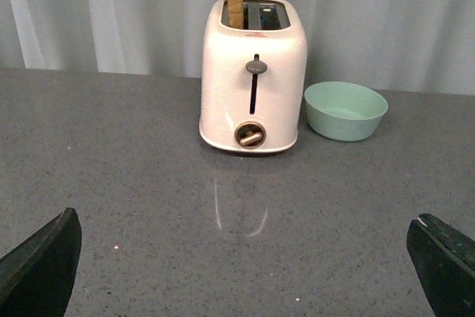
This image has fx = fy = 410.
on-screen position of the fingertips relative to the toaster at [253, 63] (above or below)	below
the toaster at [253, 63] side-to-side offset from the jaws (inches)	right by 2
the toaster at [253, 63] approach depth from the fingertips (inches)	14
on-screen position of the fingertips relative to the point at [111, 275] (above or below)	above
